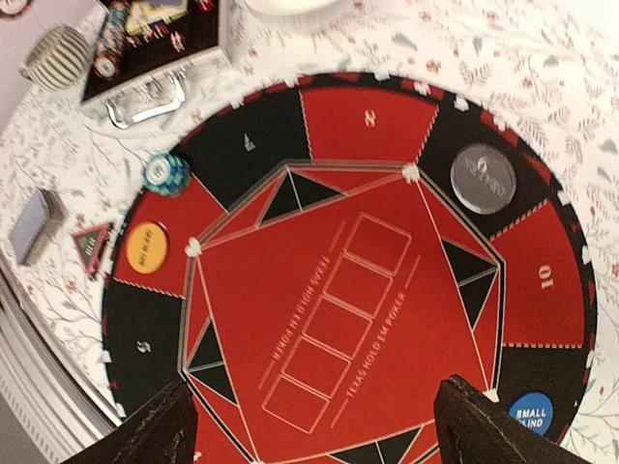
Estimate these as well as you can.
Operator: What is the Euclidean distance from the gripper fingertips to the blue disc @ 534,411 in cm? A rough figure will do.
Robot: 24
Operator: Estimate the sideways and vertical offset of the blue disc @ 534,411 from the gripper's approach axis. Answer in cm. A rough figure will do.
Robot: 19 right and 14 down
